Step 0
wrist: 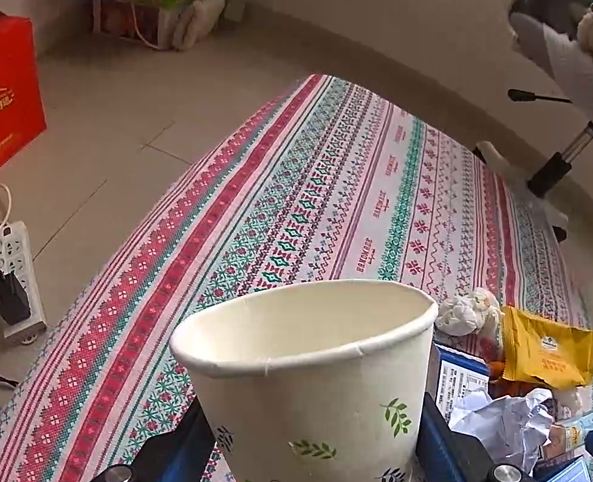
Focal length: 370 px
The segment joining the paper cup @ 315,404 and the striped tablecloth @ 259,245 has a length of 25.2cm.
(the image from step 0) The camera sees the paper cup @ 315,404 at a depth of 7.2cm.
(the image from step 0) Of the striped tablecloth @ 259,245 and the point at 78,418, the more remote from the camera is the striped tablecloth @ 259,245.
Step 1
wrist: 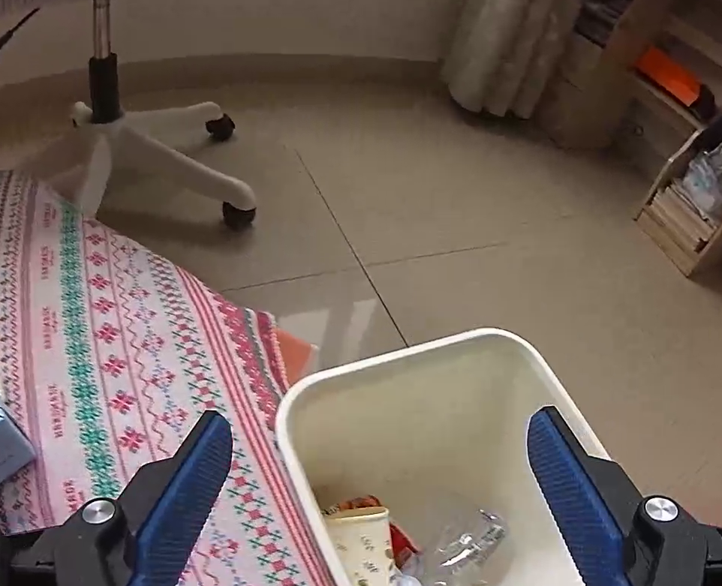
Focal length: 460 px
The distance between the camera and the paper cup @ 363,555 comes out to 33.3cm.
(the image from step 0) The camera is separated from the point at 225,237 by 31.3cm.
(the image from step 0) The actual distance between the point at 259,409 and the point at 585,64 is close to 56.1cm.
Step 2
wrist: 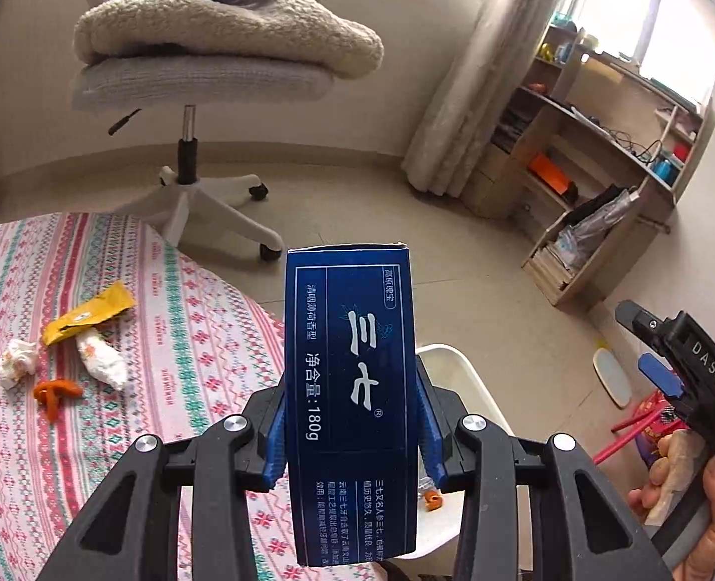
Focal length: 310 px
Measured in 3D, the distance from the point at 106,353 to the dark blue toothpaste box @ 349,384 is 28.4cm.
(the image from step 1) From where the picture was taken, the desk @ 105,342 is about 29.5cm away.
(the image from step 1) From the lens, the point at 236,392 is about 29.7cm away.
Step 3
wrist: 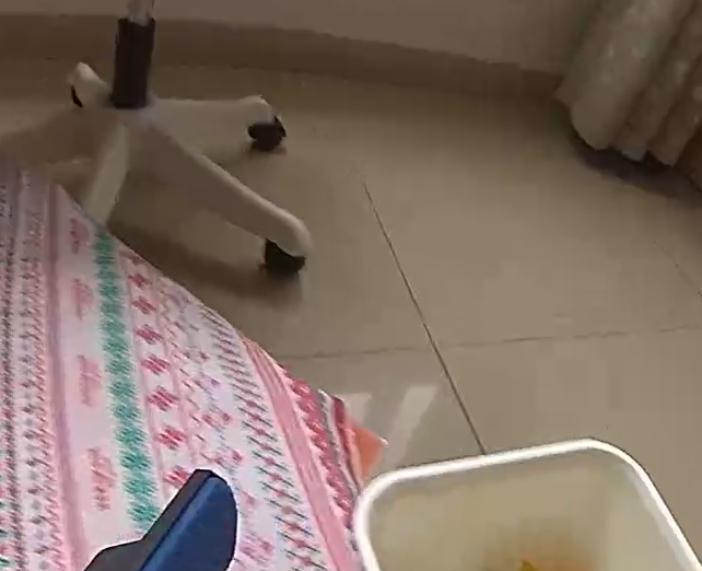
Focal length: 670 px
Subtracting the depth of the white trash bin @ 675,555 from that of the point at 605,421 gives 45.6cm.
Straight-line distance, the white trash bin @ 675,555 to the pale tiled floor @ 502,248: 73.4cm.
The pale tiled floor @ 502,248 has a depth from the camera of 109.1cm.
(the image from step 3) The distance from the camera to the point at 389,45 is 138.7cm.
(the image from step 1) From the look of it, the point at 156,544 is 6.7cm from the camera.
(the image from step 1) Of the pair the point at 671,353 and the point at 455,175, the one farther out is the point at 455,175.
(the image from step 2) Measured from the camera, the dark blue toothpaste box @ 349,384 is 9.2cm away.
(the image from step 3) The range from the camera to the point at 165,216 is 95.0cm.
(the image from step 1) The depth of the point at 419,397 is 37.1cm.
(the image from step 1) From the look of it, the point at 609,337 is 80.6cm from the camera.
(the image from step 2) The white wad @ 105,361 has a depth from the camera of 21.8cm.
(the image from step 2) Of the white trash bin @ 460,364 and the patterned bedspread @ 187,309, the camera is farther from the white trash bin.
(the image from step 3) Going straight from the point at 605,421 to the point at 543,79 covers 96.0cm.
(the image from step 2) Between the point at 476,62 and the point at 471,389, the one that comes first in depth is the point at 471,389.
